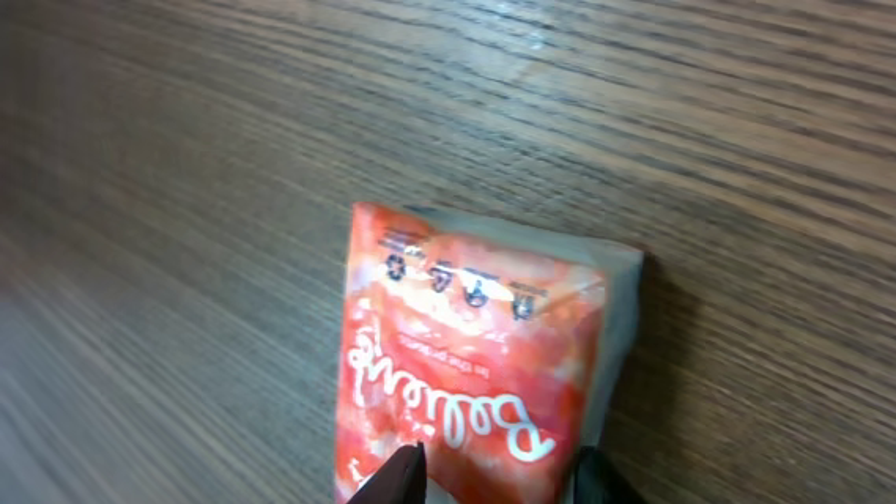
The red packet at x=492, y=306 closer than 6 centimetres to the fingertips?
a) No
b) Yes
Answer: b
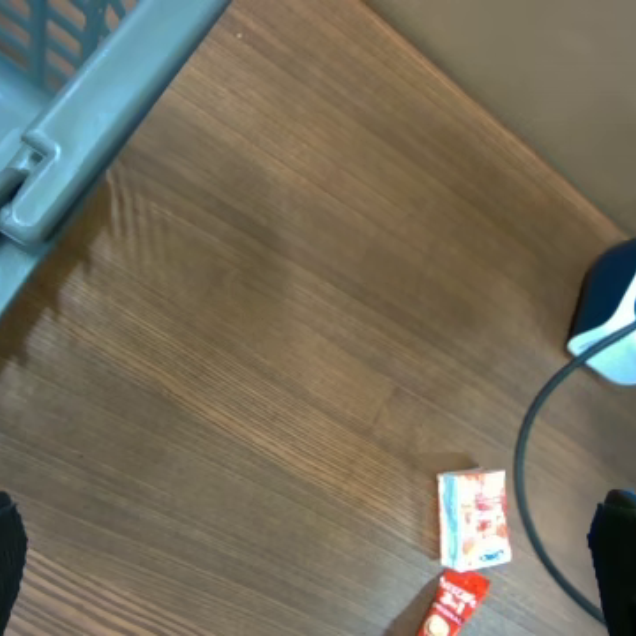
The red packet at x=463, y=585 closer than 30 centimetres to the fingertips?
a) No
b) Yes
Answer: a
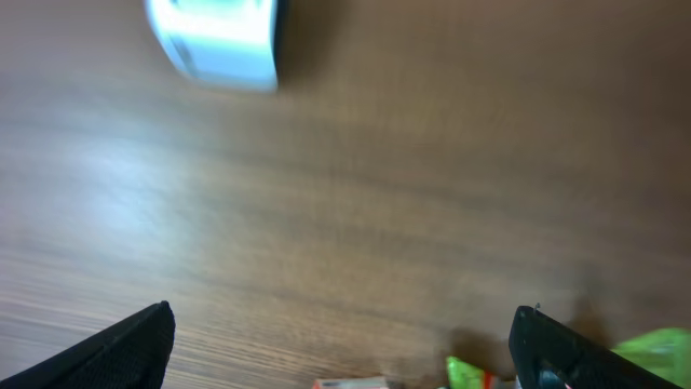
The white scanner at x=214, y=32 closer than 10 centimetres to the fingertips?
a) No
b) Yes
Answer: a
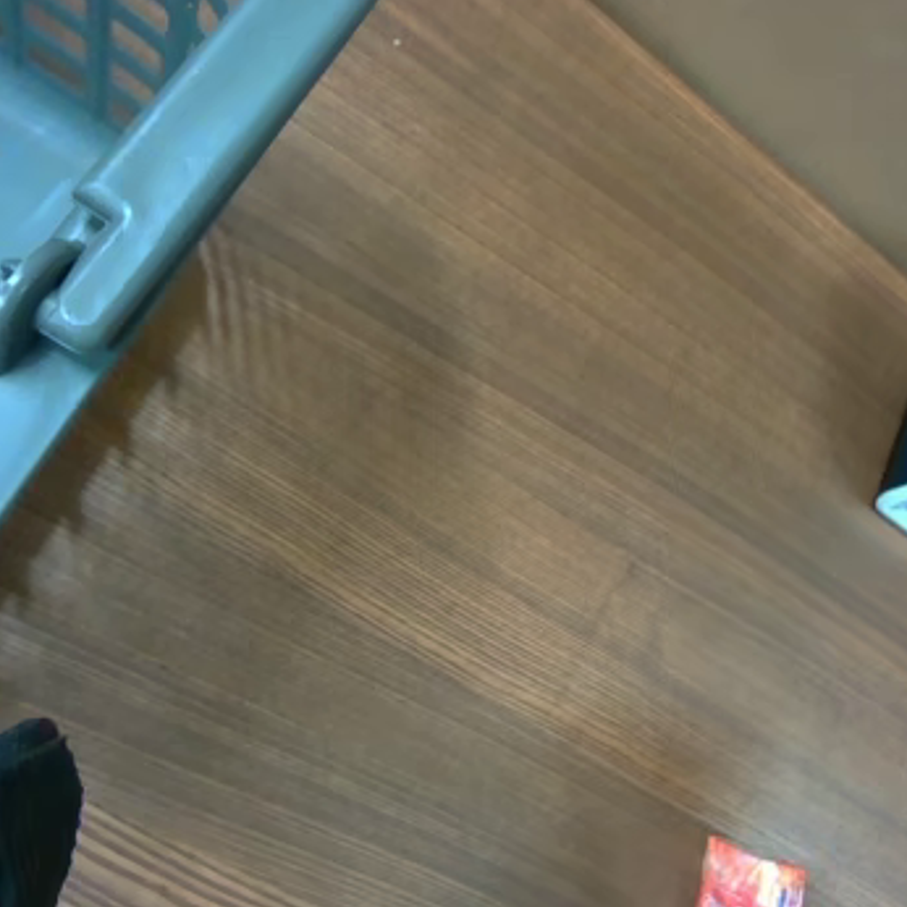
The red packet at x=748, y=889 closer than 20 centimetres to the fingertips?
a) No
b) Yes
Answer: a
